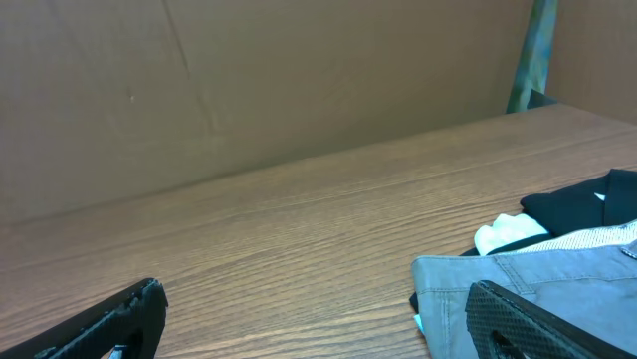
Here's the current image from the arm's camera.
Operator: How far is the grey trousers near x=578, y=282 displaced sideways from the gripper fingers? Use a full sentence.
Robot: The left/right gap between the gripper fingers and the grey trousers near x=578, y=282 measures 20.7 centimetres to the right.
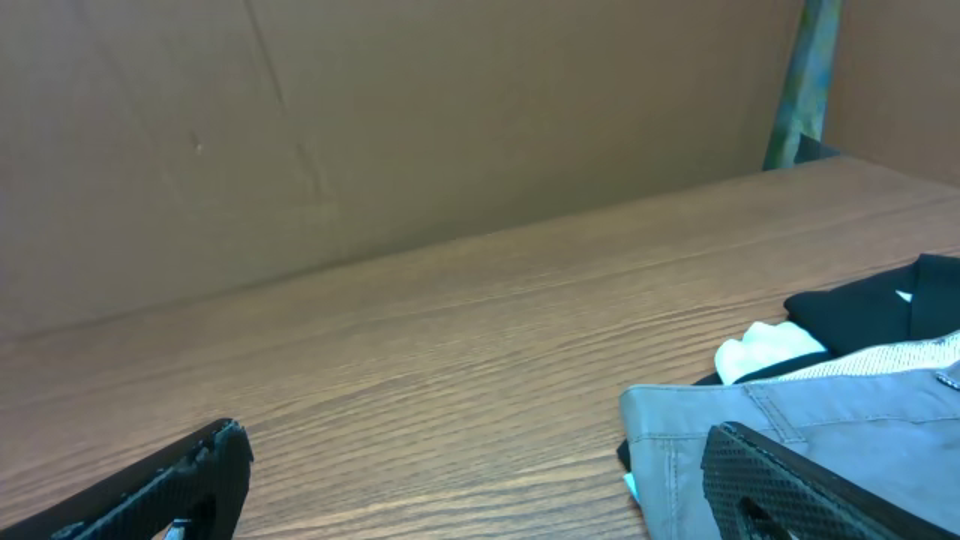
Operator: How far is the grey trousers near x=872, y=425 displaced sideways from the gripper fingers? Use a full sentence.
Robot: The left/right gap between the gripper fingers and the grey trousers near x=872, y=425 measures 20.6 centimetres to the right.
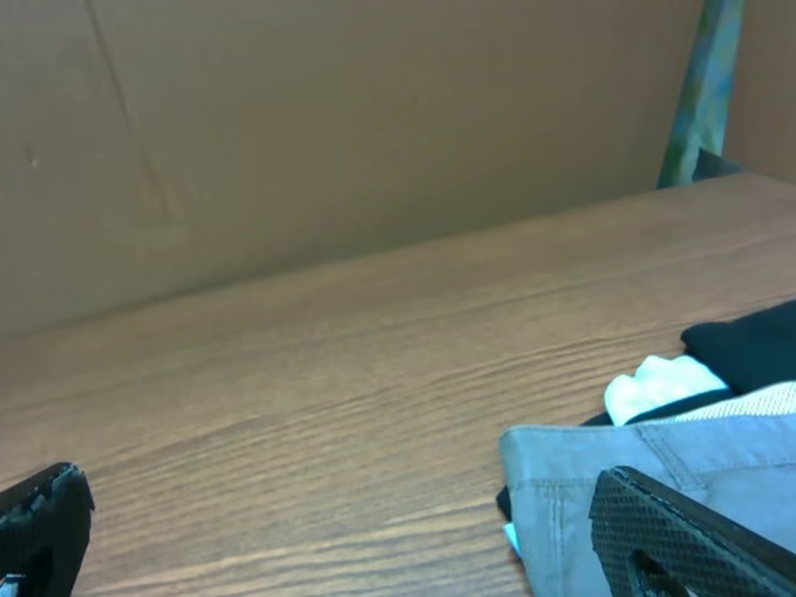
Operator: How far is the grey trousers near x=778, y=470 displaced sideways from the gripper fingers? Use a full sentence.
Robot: The left/right gap between the gripper fingers and the grey trousers near x=778, y=470 measures 20.6 centimetres to the right.
